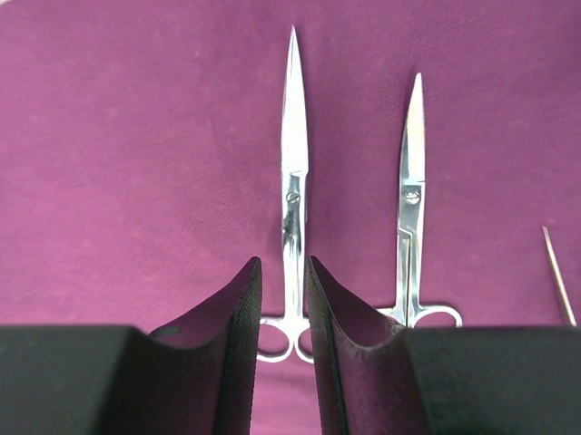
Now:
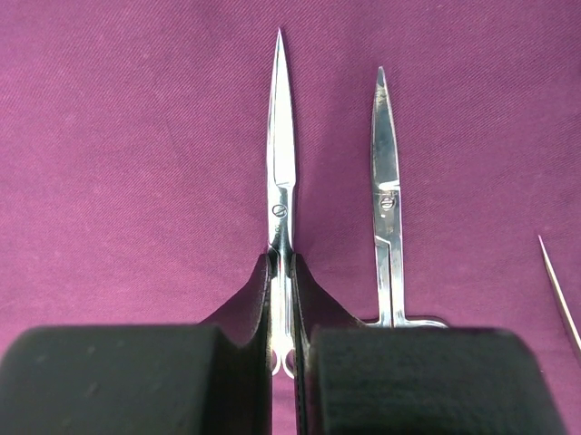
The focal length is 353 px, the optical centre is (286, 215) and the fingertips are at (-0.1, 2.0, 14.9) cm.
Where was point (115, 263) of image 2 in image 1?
[144, 252]
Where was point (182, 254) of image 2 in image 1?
[212, 244]
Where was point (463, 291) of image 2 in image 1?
[473, 278]
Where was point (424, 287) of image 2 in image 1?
[438, 275]
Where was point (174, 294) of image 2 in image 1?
[200, 283]
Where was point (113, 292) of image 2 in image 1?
[139, 281]
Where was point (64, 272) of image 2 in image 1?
[91, 261]
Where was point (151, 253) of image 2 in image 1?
[181, 243]
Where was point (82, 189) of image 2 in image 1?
[119, 180]
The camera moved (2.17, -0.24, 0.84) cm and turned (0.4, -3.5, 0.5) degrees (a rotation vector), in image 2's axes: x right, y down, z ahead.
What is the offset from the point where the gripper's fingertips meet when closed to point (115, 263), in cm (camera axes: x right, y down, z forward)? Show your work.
Match in image 1: (144, 252)
Lens distortion: small
Corrected for the turn = (144, 252) rotated by (-0.4, 3.5, -0.5) degrees = (169, 255)
Shift in x = 169 - 115 = 54 px
Pixels from centre = 169 - 286 = -117 px
Depth = (focal length * move right - pixels from centre * move ahead) / shift = (353 * 2.17 - (-117) * 0.84) / 54 = (766.01 - (-98.28)) / 54 = 864.29 / 54 = 16.0 cm
Right of the camera = (x - centre x) * depth / focal length = (115 - 286) * 16.0 / 353 = -7.8 cm
Down from the camera = (y - centre y) * depth / focal length = (263 - 215) * 16.0 / 353 = 2.2 cm
Offset = (right, down, depth) - fingertips = (-7.8, 2.2, 16.0) - (-0.1, 2.0, 14.9) = (-7.7, 0.2, 1.1) cm
Between the fingers? no
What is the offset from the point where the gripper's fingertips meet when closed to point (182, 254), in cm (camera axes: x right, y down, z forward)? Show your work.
Match in image 1: (212, 244)
Lens distortion: small
Corrected for the turn = (212, 244) rotated by (-0.4, 3.5, -0.5) degrees = (234, 247)
Shift in x = 234 - 182 = 52 px
Pixels from centre = 234 - 286 = -52 px
Depth = (focal length * move right - pixels from centre * move ahead) / shift = (353 * 2.17 - (-52) * 0.84) / 52 = (766.01 - (-43.68)) / 52 = 809.69 / 52 = 15.6 cm
Right of the camera = (x - centre x) * depth / focal length = (182 - 286) * 15.6 / 353 = -4.6 cm
Down from the camera = (y - centre y) * depth / focal length = (254 - 215) * 15.6 / 353 = 1.7 cm
Offset = (right, down, depth) - fingertips = (-4.6, 1.7, 15.6) - (-0.1, 2.0, 14.9) = (-4.5, -0.3, 0.7) cm
Between the fingers? maybe
